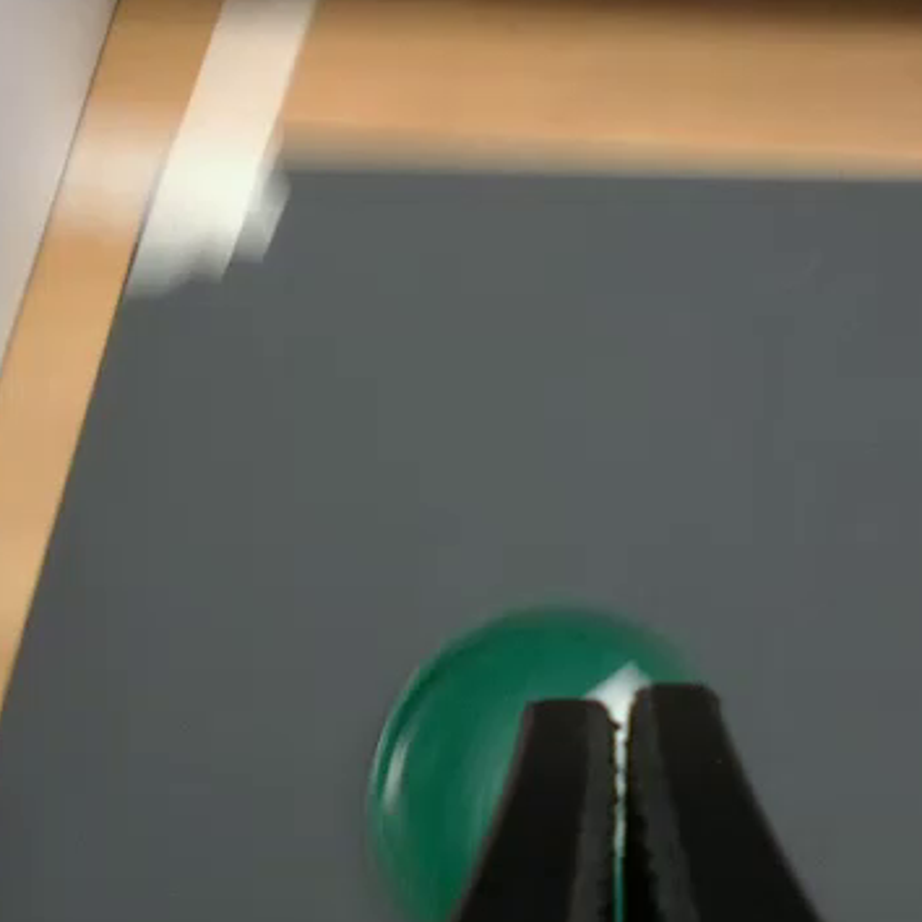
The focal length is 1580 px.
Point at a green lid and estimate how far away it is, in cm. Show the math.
Location: (454, 722)
Edge pixels: (378, 853), (608, 618)
Size in pixels = sqrt((608 - 378)^2 + (853 - 618)^2) = 329 px
Physical size: about 8.2 cm
Depth = focal length * physical size / size in pixels = 1580 * 8.2 / 329 = 39.4 cm
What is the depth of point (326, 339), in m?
0.468
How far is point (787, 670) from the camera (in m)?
0.403
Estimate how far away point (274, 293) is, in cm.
47.9
